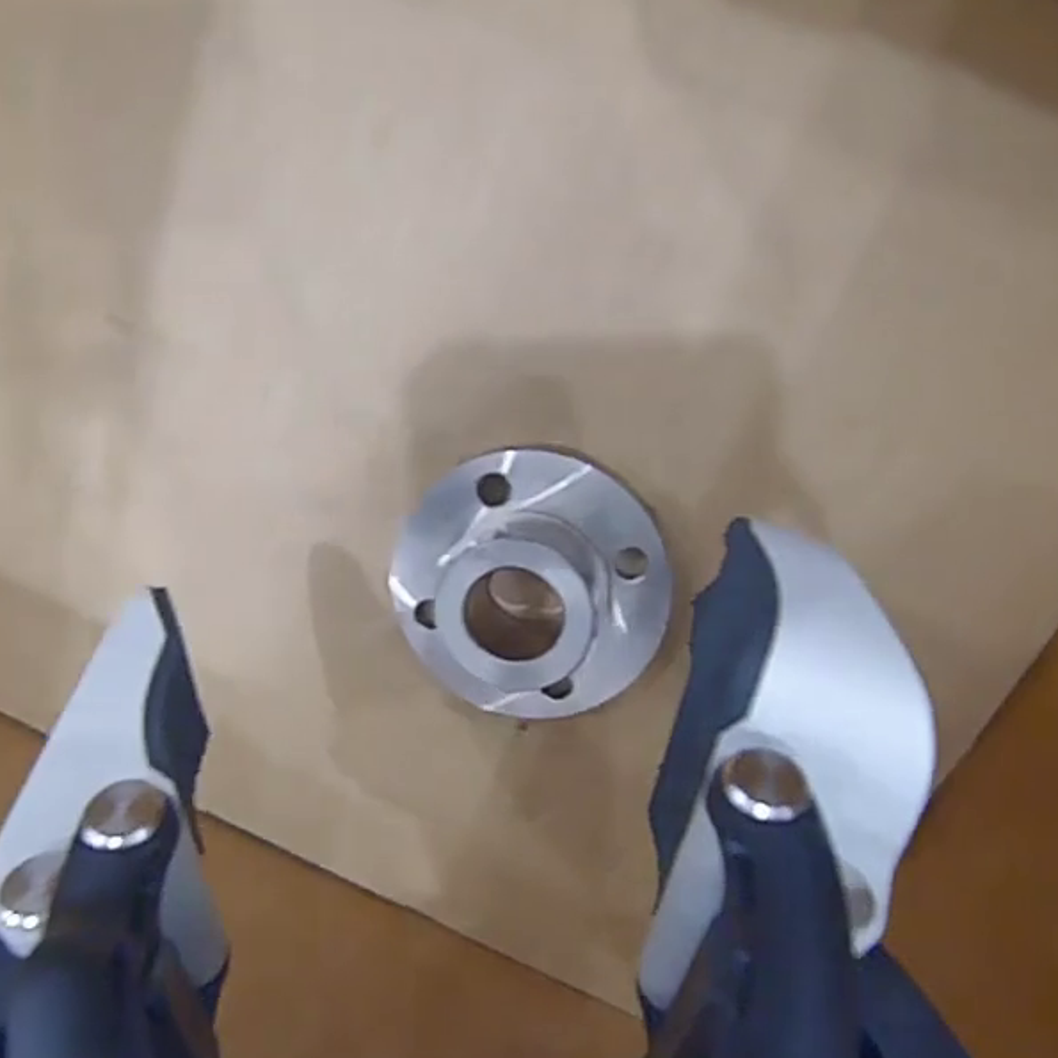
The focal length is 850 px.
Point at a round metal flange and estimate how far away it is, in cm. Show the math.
Pixel: (529, 601)
Endpoints: (435, 488), (630, 682)
Span in the image = sqrt((630 - 435)^2 + (682 - 488)^2) = 275 px
True span ≈ 5.5 cm
Depth = focal length * true span / span in the image = 850 * 5.5 / 275 = 17.0 cm
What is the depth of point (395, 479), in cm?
17.7
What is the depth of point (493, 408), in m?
0.168
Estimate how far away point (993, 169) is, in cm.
13.6
